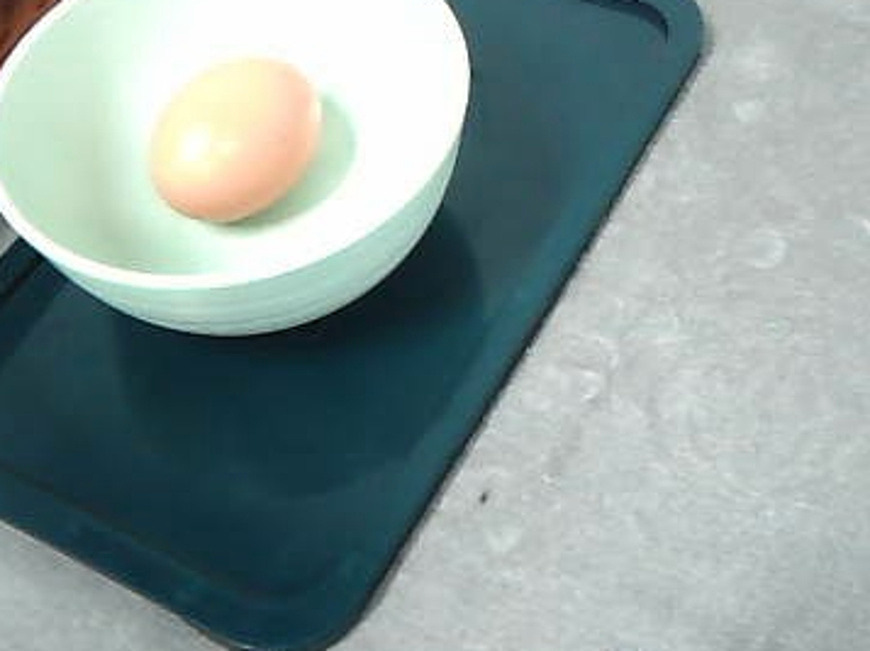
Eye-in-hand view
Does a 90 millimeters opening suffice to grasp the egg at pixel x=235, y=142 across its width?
Yes.
